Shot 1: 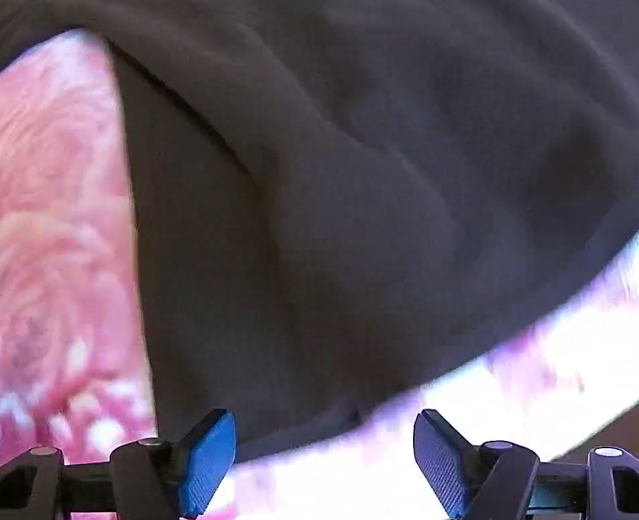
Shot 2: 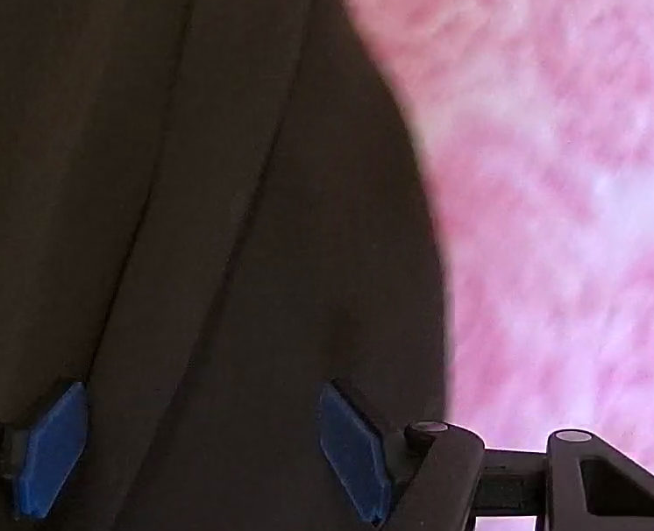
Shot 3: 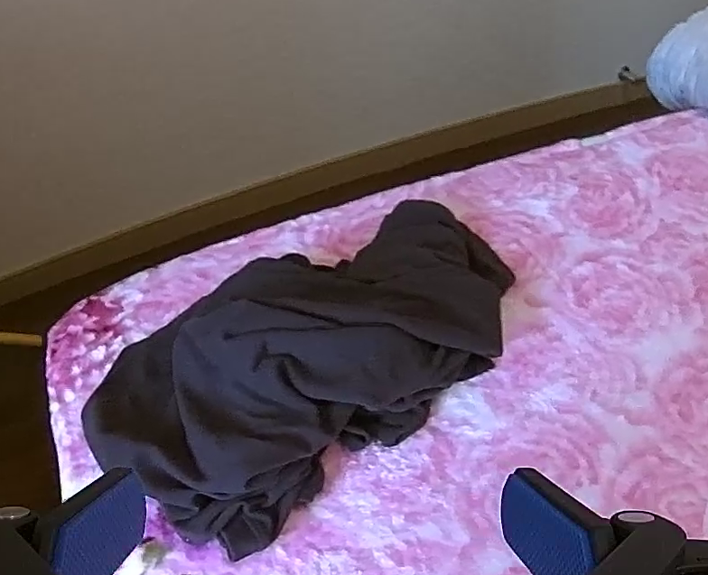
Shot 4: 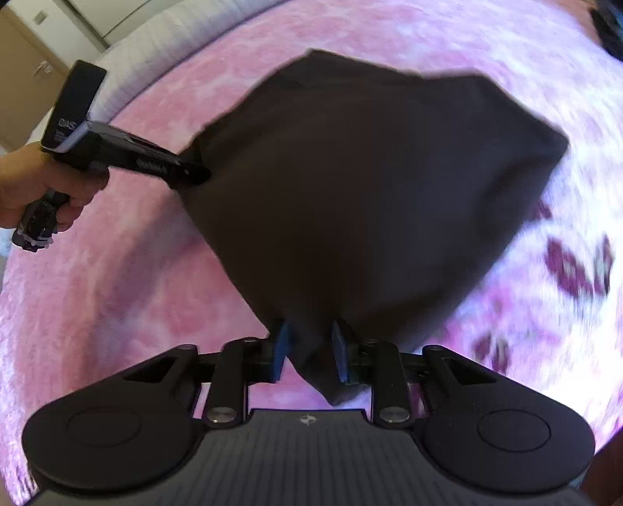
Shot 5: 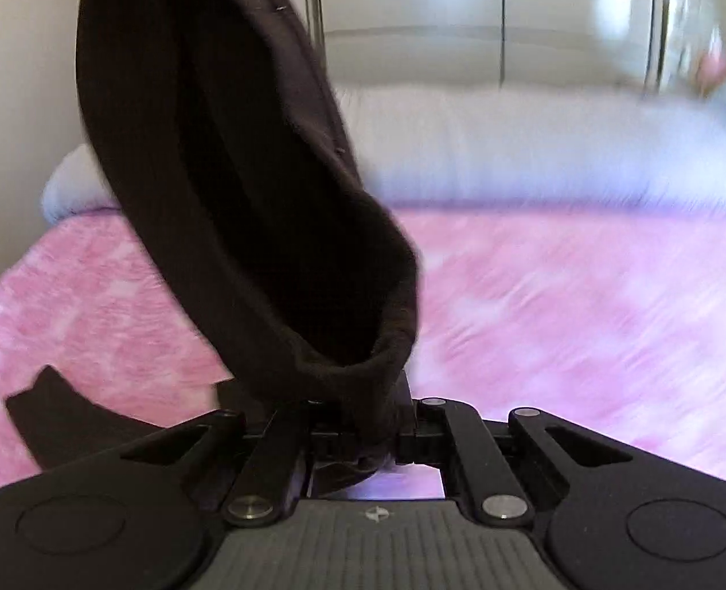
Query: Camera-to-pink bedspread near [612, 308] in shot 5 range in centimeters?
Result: 53.2 centimeters
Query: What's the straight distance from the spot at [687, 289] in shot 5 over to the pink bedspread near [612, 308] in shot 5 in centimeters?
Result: 17.9 centimeters
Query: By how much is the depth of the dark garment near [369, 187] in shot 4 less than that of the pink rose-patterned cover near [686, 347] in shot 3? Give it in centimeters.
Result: 38.8 centimeters
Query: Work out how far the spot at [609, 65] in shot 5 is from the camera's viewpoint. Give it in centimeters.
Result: 159.2 centimeters
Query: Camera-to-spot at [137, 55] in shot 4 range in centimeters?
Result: 48.1 centimeters
